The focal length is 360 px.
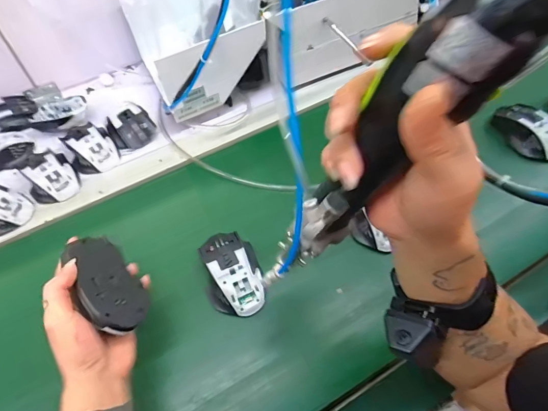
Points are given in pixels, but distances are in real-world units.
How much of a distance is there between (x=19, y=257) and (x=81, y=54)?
0.371 m

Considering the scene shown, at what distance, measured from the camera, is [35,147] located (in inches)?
23.53

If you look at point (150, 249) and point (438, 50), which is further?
point (150, 249)

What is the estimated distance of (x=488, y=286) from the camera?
0.931ft

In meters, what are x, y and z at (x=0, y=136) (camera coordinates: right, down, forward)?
(-0.468, -0.117, 0.579)

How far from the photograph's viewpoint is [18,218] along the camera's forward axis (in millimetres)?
500

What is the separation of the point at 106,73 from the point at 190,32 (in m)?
0.214

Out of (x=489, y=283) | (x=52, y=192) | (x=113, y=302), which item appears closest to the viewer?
(x=489, y=283)

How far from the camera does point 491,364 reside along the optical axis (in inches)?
12.18

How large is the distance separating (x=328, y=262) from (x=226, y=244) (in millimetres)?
145

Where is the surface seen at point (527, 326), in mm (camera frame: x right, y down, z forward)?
(218, 105, 321)

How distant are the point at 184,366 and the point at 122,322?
0.383m

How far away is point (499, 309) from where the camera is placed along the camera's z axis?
0.984ft

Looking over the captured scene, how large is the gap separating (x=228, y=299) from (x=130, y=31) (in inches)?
20.43

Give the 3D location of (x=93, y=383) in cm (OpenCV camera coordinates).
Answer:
(-15.8, 15.6, 30.0)

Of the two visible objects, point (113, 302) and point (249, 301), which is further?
point (249, 301)

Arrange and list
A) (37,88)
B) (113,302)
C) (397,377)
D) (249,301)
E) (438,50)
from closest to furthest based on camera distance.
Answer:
(438,50) → (113,302) → (397,377) → (249,301) → (37,88)

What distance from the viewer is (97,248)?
37.3cm

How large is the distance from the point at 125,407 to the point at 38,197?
1.228 feet

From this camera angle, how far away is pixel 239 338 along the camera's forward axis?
683 mm

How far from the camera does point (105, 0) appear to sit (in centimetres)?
58.9

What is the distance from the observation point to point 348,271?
485mm

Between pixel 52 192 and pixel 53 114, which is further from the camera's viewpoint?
pixel 53 114
